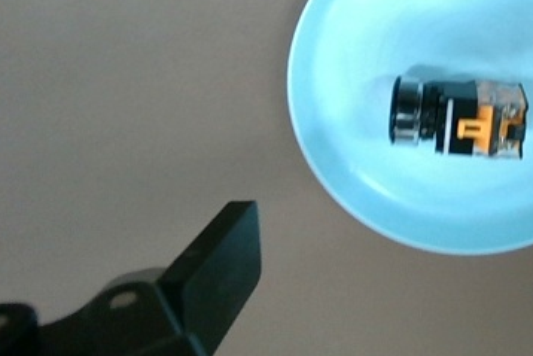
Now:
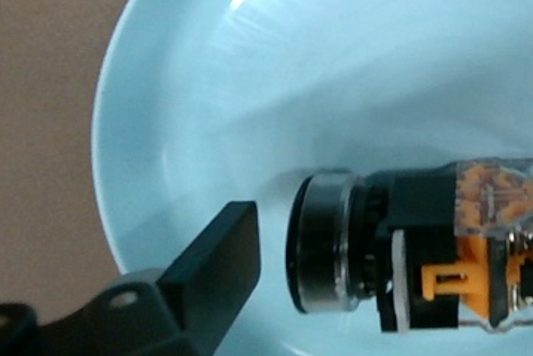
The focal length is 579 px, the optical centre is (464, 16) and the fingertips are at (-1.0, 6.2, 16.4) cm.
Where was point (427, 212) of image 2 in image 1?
[464, 93]
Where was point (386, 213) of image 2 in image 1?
[442, 93]
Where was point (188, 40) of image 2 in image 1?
[337, 6]
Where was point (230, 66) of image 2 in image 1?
[358, 19]
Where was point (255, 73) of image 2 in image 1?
[371, 23]
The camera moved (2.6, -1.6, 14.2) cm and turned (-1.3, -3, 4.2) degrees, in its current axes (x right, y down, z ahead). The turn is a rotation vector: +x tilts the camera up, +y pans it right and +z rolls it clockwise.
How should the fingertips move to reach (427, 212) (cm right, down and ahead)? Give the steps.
Same point in image 1: (464, 93)
Lens distortion: small
Corrected for the turn = (464, 93) rotated by (1.3, 3, -4.2) degrees = (499, 78)
Shift in y = 78 - 212 = -134 px
Pixels from centre = 78 - 16 = 62 px
Depth = (focal length * move down - pixels from centre * move ahead) / shift = (579 * (-1.6) - 62 * 14.2) / (-134) = (-926.4 - 880.4) / (-134) = -1806.8 / (-134) = 13.5 cm
Right of the camera = (x - centre x) * depth / focal length = (427 - 464) * 13.5 / 579 = -0.9 cm
Down from the camera = (y - centre y) * depth / focal length = (212 - 16) * 13.5 / 579 = 4.6 cm
From the fingertips = (right, down, depth) - fingertips = (-0.9, 4.6, 13.5) - (-1.0, 6.2, 16.4) = (0.1, -1.6, -2.9) cm
Between the fingers? no
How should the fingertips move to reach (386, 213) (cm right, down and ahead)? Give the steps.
Same point in image 1: (442, 93)
Lens distortion: small
Corrected for the turn = (442, 93) rotated by (1.3, 3, -4.2) degrees = (478, 80)
Shift in y = 80 - 213 = -133 px
Pixels from centre = 80 - 16 = 64 px
Depth = (focal length * move down - pixels from centre * move ahead) / shift = (579 * (-1.6) - 64 * 14.2) / (-133) = (-926.4 - 908.8) / (-133) = -1835.2 / (-133) = 13.8 cm
Right of the camera = (x - centre x) * depth / focal length = (386 - 464) * 13.8 / 579 = -1.9 cm
Down from the camera = (y - centre y) * depth / focal length = (213 - 16) * 13.8 / 579 = 4.7 cm
From the fingertips = (right, down, depth) - fingertips = (-1.9, 4.7, 13.8) - (-1.0, 6.2, 16.4) = (-0.9, -1.5, -2.6) cm
Between the fingers? maybe
